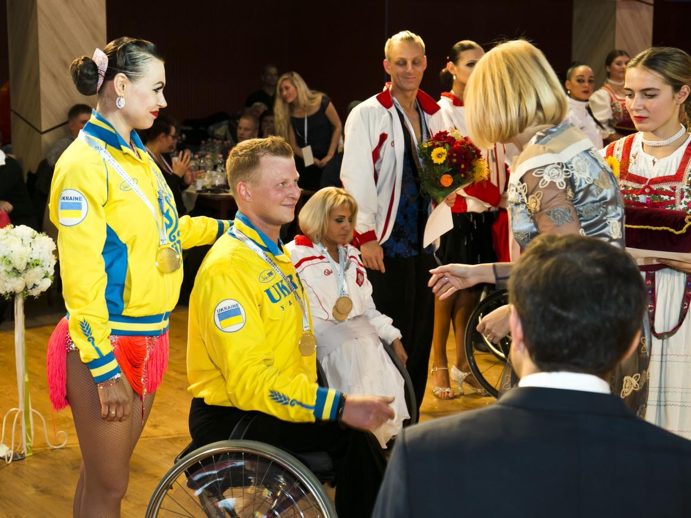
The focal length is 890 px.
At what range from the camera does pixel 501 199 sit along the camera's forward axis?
4957 millimetres

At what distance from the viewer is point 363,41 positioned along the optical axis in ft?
41.1

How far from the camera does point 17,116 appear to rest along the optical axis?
24.3 feet

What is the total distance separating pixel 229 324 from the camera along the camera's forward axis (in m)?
2.41

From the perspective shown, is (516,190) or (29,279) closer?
(516,190)

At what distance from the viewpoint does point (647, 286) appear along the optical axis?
2.89m

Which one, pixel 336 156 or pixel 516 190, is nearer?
pixel 516 190

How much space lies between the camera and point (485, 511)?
3.73 ft

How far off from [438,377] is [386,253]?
1.00 metres

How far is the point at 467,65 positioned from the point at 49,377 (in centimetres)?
311

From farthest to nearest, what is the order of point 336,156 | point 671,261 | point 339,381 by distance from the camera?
point 336,156, point 339,381, point 671,261

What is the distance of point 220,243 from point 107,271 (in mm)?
423

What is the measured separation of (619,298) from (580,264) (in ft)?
0.22

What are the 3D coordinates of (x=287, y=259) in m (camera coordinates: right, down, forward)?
(-0.18, 0.00, 2.72)

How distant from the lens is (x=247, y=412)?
98.5 inches

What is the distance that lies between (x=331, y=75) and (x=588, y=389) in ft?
39.9

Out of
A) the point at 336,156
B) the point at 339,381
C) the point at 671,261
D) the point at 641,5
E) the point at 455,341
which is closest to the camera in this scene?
the point at 671,261

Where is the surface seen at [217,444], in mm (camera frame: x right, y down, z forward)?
(-320, 464, 2236)

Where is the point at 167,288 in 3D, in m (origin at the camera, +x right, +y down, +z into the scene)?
(-0.47, 0.08, 2.39)

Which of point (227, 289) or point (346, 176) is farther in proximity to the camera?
point (346, 176)

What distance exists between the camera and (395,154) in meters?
3.94

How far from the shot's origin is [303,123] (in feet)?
25.3

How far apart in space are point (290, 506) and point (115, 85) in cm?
118
